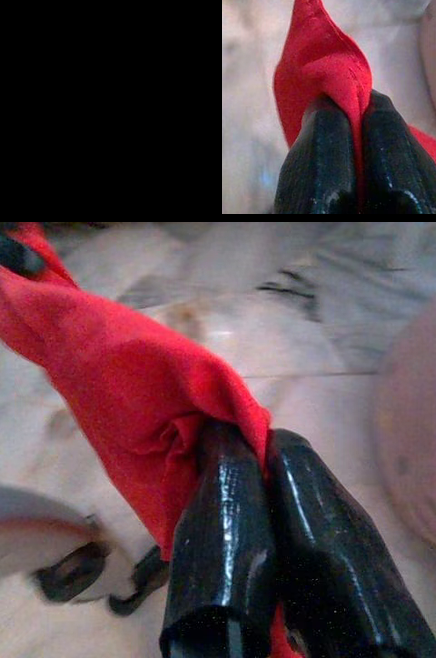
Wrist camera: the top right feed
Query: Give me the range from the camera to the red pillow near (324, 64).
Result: 8.6 centimeters
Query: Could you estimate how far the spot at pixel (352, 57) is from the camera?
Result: 8.8 centimeters
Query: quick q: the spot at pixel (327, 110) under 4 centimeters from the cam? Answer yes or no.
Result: no
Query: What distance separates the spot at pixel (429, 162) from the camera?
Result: 6.1 centimeters
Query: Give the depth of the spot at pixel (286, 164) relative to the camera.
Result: 6.3 centimeters
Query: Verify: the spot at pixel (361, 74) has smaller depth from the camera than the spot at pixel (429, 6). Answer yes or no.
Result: yes
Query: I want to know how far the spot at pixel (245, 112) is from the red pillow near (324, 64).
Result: 57.9 centimeters
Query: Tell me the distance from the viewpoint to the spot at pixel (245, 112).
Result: 63.5 centimeters
